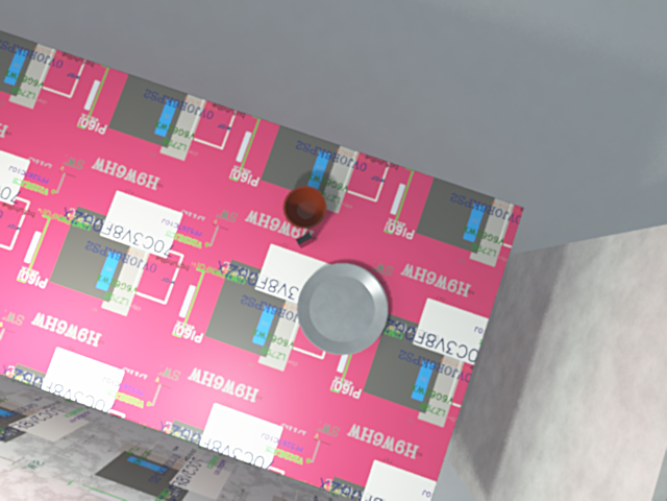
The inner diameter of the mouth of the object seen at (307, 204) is 0.08 m.
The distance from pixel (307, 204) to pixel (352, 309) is 0.25 m.
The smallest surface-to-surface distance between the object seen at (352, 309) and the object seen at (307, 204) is 0.09 m.
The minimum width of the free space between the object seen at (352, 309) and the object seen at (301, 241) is 0.06 m.
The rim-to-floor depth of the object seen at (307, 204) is 0.04 m.
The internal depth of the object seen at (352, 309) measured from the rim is 0.01 m.
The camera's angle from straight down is 4 deg.
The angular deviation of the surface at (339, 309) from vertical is 90 deg.
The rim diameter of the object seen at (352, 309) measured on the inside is 0.19 m.
